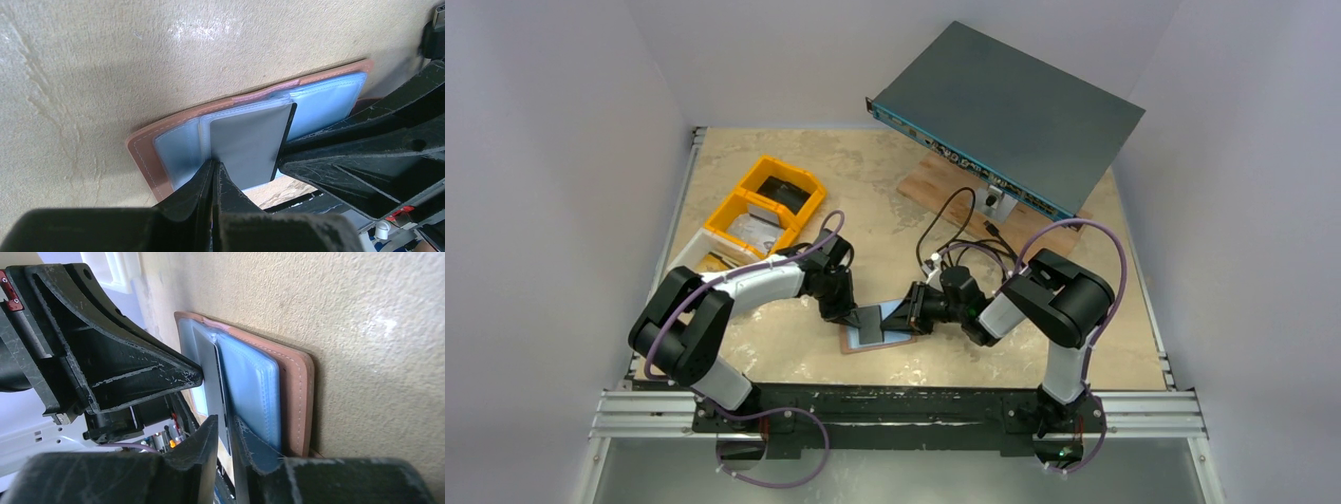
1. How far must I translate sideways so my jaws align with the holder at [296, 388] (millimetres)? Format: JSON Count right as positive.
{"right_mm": 26}
